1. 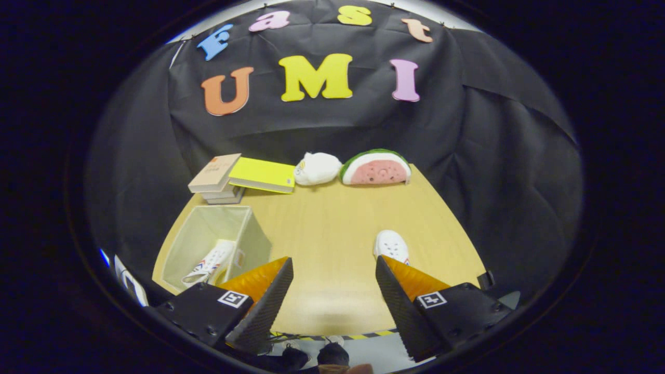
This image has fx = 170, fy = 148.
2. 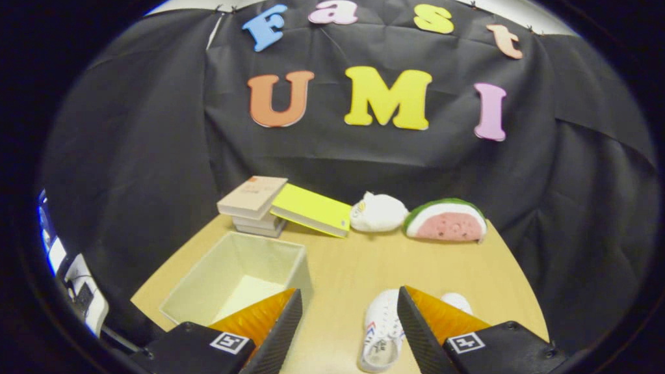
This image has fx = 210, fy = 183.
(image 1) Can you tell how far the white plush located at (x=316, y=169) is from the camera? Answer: 63.1 centimeters
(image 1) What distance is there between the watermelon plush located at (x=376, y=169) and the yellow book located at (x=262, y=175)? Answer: 44.1 centimeters
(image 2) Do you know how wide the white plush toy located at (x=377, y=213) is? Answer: 18.4 centimeters
